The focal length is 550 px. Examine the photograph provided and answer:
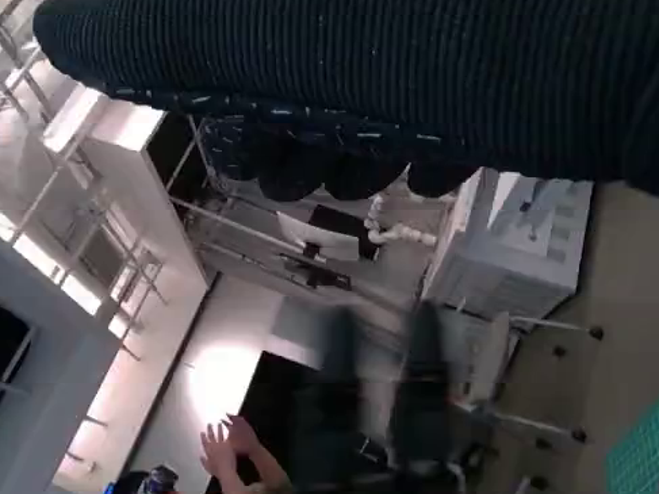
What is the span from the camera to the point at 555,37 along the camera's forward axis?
75 mm

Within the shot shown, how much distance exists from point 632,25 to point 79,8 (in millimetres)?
87

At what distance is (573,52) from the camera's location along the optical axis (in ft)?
0.243

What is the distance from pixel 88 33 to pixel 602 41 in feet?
0.267

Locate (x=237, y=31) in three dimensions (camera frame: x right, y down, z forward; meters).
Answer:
(-0.015, -0.035, 0.088)

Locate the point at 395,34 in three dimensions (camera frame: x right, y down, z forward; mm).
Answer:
(10, -31, 81)

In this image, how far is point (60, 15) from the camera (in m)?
0.096

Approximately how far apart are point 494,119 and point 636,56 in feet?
0.061

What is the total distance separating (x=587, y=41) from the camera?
7.3 centimetres

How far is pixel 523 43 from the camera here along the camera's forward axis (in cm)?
7.6

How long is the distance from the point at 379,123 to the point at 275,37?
2.2 centimetres

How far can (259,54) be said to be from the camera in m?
0.088

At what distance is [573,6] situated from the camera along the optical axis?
0.240ft

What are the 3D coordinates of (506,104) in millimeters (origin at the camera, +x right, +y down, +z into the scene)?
(25, -20, 80)

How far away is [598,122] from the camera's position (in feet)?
0.252

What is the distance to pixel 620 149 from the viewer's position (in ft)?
0.255
